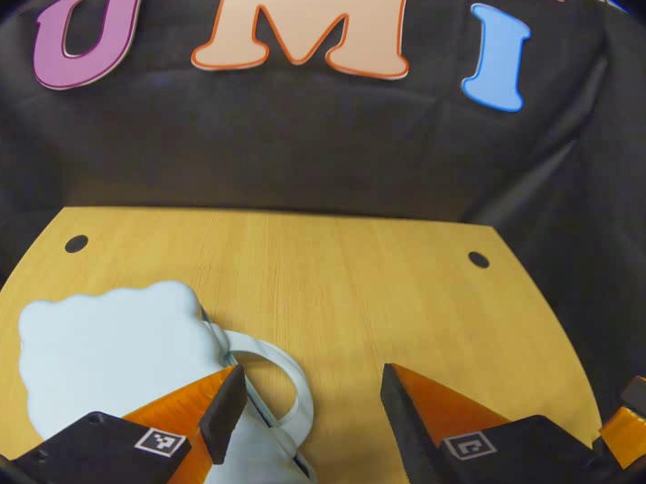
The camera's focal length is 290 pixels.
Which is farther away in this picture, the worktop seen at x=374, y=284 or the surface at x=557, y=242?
The surface at x=557, y=242, I'd say.
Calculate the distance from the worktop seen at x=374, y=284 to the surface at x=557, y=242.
The distance is about 25.4 inches.
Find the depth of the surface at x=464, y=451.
Estimated at 2.2 inches.
